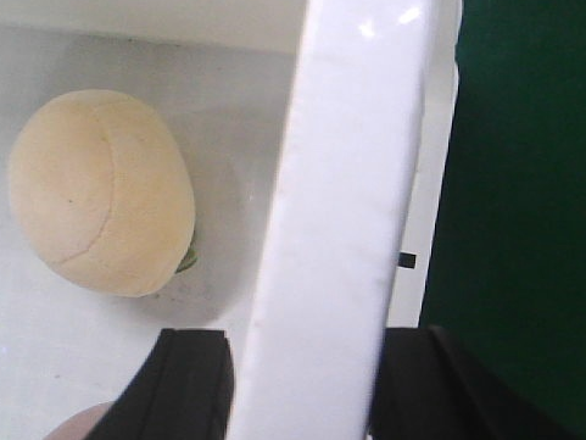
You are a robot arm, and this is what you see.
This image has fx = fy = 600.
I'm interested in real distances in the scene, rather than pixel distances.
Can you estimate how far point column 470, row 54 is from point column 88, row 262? about 212 mm
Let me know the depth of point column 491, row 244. about 293 mm
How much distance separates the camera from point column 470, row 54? about 308 mm
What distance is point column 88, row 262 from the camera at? about 257 mm
